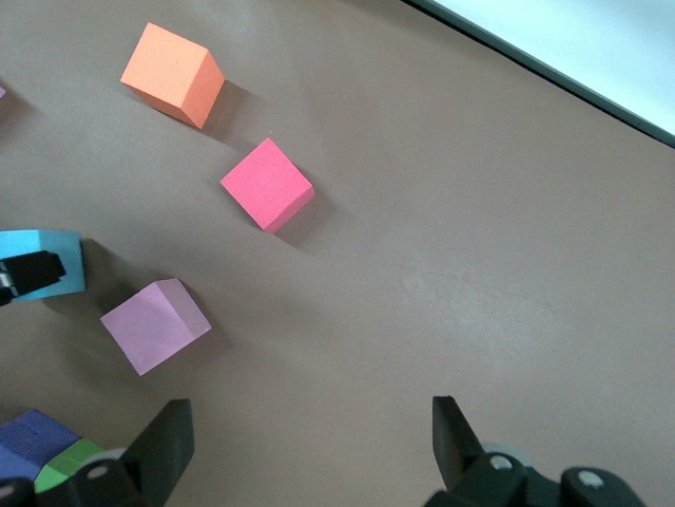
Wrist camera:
Prompt: If I flick the orange block located at (172, 71) sideways toward whichever left-or-right border of the image is closest, does it go right or left?
Response: Left

Prompt: Suppose I mirror this picture across its vertical axis. Would the purple block located at (160, 321) then appear on the left or right?
Response: Right

Prompt: If this photo were printed on thin paper, held up to a light and viewed from the back, on which side would the purple block located at (160, 321) be: right or left?
Response: Right

Prompt: Which way would a fan aimed from the green block located at (66, 464) at the orange block located at (172, 71) push the air, right or left as seen by the camera?
Response: Right

Prompt: If this photo were printed on thin paper, held up to a light and viewed from the back, on which side would the green block located at (66, 464) be: left or right?
Response: Right

